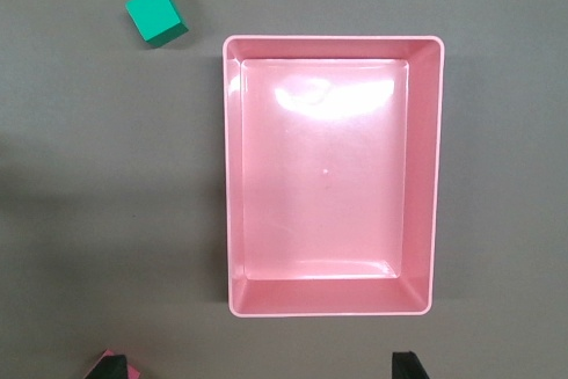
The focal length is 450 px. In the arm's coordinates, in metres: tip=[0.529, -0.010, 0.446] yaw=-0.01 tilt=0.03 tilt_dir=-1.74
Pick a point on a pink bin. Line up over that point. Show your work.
Pink bin: pixel (232, 170)
Where the gripper would land: (280, 191)
Offset right in the picture ~ -0.055 m
Offset up in the picture ~ 0.034 m
Picture right, in the arm's axes = (cos(yaw), sin(yaw)) = (cos(-0.01), sin(-0.01)) = (1.000, -0.010)
Picture up, in the arm's axes = (-sin(yaw), cos(yaw)) = (0.010, 1.000)
Move = offset right * picture right + offset up * picture up = -0.055 * (1.000, -0.010) + 0.034 * (0.010, 1.000) = (-0.055, 0.035) m
Target = tip + move = (0.529, -0.010) + (-0.055, 0.035) = (0.474, 0.025) m
Length of the move = sqrt((-0.055)**2 + 0.035**2) = 0.065 m
Lined up before moving (within 0.02 m)? 0.065 >= 0.02, so no
